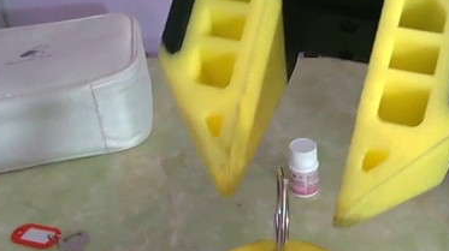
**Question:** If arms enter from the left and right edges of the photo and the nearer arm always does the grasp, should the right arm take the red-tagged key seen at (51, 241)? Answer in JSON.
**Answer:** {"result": "no"}

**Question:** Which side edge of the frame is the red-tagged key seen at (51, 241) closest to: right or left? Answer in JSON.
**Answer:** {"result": "left"}

